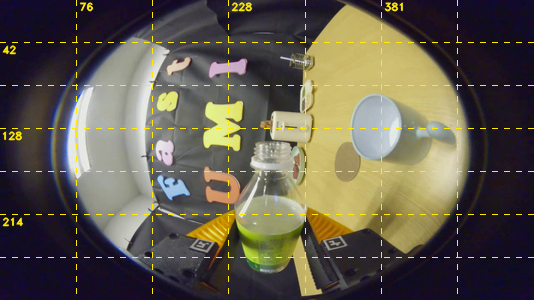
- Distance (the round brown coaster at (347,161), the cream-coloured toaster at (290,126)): 10.7 inches.
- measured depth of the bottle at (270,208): 3.8 inches.
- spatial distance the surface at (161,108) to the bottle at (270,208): 50.6 inches.
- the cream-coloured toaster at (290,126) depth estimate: 19.4 inches.
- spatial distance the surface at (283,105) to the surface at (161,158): 44.1 inches.
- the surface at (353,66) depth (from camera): 9.1 inches.
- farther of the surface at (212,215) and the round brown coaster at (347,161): The surface at (212,215).
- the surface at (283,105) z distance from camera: 30.0 inches.
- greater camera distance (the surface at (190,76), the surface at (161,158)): The surface at (161,158).
